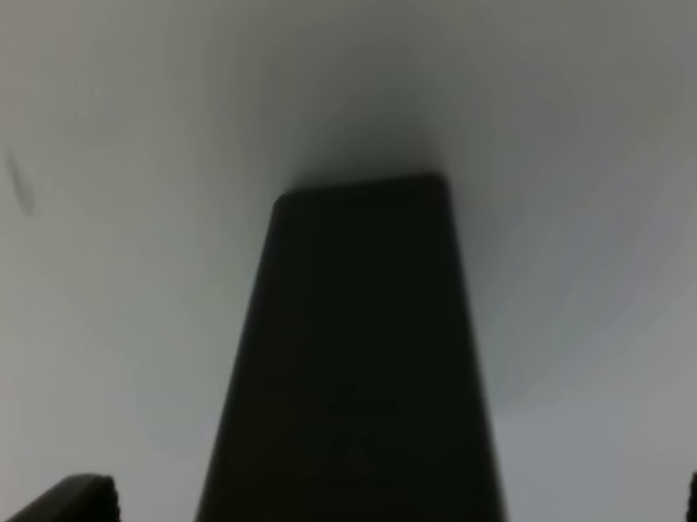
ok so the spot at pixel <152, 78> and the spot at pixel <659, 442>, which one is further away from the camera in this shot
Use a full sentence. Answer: Of the spot at pixel <152, 78> and the spot at pixel <659, 442>, the more remote from the camera is the spot at pixel <659, 442>.
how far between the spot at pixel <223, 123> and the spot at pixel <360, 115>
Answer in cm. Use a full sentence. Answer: A string stretched from the spot at pixel <223, 123> to the spot at pixel <360, 115> would measure 2.5 centimeters.
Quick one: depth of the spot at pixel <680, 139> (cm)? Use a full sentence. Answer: The spot at pixel <680, 139> is at a depth of 15.9 centimeters.
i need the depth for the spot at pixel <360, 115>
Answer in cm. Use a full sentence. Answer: The camera sees the spot at pixel <360, 115> at a depth of 15.8 centimeters.
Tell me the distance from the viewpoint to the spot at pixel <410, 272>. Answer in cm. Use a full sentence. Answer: In this image, the depth of the spot at pixel <410, 272> is roughly 13.4 centimeters.
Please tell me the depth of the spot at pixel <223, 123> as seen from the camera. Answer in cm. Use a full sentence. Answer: The spot at pixel <223, 123> has a depth from the camera of 16.0 centimeters.
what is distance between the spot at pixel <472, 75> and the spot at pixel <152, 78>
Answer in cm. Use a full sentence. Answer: The estimated distance from the spot at pixel <152, 78> to the spot at pixel <472, 75> is 5.7 centimeters.
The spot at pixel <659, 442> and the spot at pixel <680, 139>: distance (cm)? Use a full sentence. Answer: A string stretched from the spot at pixel <659, 442> to the spot at pixel <680, 139> would measure 7.7 centimeters.
